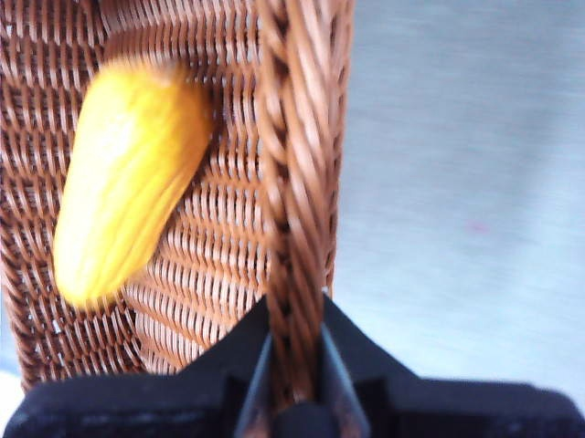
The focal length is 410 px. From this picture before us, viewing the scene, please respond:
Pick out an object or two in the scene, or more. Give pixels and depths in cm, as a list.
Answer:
- lifted basket (220, 247): 19.2 cm

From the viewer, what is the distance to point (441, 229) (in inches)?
13.34

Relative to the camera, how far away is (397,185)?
0.346 m

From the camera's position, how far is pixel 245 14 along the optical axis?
0.168 meters

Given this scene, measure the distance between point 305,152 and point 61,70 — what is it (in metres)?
0.197

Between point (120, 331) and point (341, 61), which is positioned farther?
point (120, 331)

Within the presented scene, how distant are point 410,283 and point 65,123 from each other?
0.274 meters

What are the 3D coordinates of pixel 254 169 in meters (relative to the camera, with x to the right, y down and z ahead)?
(-0.019, -0.021, 0.175)

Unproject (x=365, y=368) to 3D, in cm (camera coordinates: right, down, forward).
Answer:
(1.3, 3.0, 8.2)

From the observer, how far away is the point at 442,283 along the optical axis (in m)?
0.340

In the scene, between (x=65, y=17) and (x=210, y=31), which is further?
(x=65, y=17)

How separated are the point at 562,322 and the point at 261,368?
31.7 cm

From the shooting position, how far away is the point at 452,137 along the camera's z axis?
0.333 metres

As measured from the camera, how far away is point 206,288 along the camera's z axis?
199mm

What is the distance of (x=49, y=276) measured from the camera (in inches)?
8.99

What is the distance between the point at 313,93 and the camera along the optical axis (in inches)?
3.57

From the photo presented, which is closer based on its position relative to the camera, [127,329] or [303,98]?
[303,98]

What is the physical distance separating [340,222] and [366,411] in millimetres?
305
